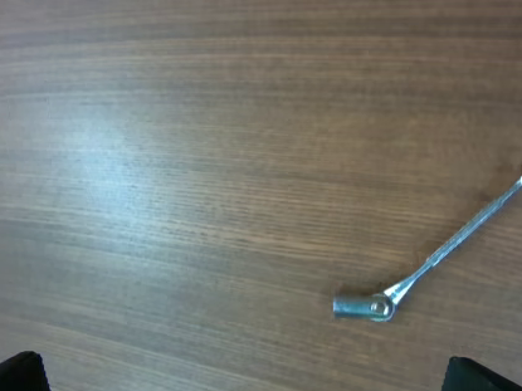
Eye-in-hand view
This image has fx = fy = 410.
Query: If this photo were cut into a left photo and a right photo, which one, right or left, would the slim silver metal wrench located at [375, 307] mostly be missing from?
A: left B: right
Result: A: left
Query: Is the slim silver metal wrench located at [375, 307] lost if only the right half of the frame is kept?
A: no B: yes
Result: A: no
